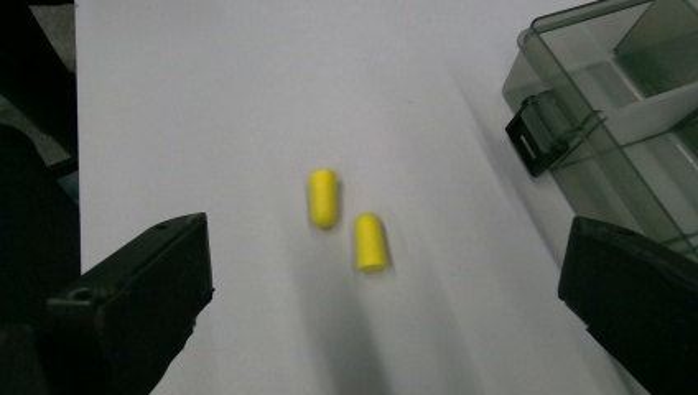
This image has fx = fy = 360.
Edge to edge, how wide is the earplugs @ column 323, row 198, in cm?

1.2cm

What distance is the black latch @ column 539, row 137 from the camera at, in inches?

5.7in

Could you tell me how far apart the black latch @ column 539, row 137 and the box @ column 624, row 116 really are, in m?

0.028m

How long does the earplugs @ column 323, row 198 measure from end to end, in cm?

2.5cm

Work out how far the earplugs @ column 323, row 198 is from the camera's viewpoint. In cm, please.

15.6cm

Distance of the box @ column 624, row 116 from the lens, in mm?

130mm

